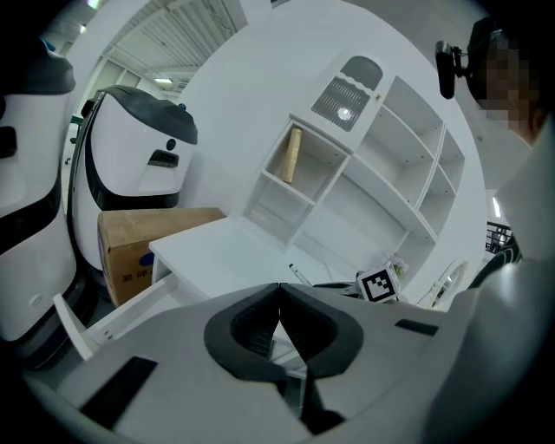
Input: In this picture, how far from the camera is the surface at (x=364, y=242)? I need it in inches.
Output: 29.6 inches.
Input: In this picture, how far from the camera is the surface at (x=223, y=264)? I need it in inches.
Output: 12.3 inches.
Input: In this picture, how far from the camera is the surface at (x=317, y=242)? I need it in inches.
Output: 31.2 inches.
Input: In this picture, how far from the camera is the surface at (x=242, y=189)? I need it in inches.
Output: 31.9 inches.
